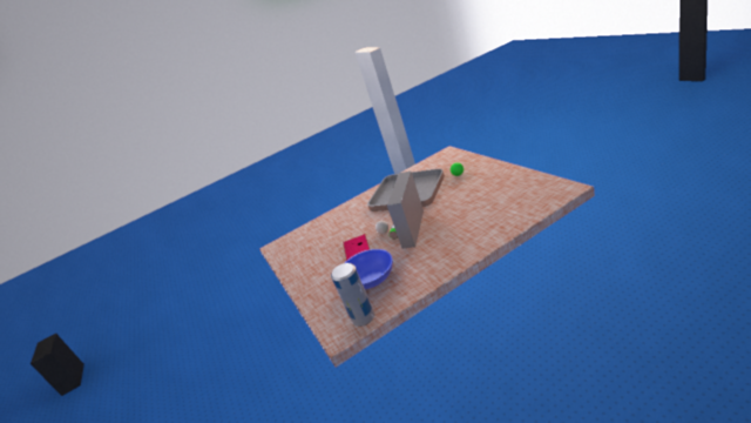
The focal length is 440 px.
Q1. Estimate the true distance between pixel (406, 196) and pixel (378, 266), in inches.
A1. 7.4

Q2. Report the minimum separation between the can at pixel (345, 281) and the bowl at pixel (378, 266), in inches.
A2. 1.6

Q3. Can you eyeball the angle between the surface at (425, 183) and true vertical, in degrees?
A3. 90

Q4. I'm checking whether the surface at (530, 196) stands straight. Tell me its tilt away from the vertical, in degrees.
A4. 90

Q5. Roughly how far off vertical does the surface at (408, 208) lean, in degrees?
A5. 1

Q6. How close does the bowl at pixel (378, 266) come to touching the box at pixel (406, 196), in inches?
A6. 2.3

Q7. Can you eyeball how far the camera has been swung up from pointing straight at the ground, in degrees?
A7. 63

